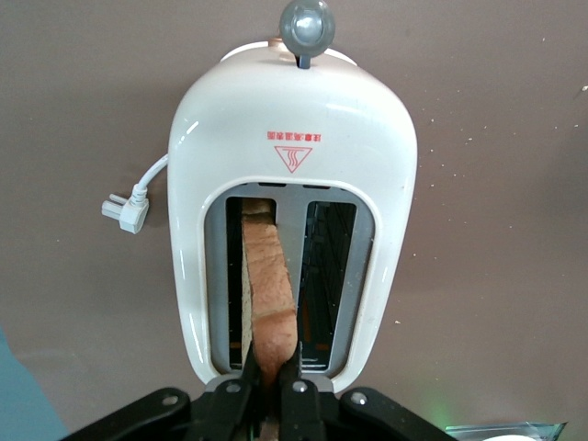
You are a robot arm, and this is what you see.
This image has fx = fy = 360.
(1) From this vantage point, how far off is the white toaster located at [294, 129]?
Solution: about 15.4 cm
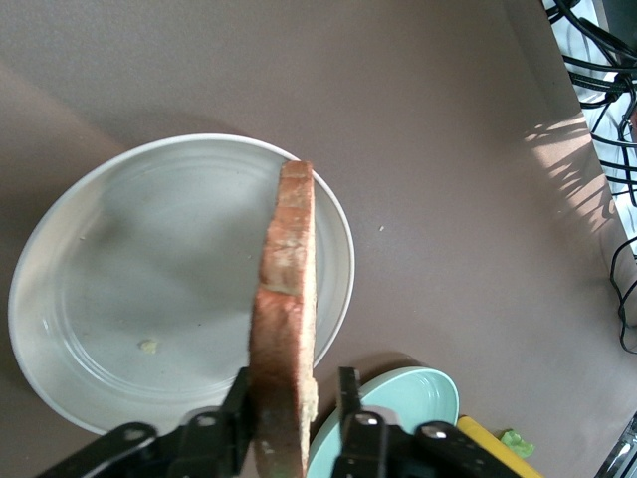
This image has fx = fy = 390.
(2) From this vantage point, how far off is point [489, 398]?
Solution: about 53.7 cm
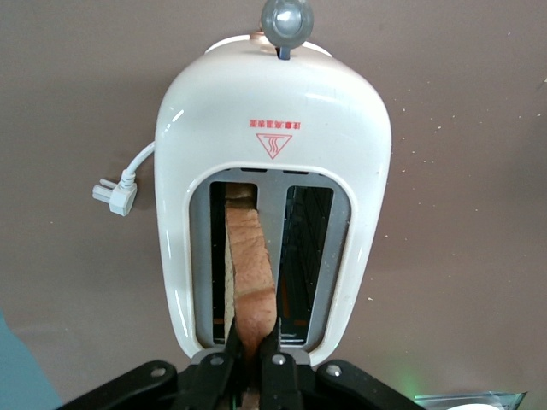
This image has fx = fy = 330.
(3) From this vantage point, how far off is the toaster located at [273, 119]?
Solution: about 15.1 cm
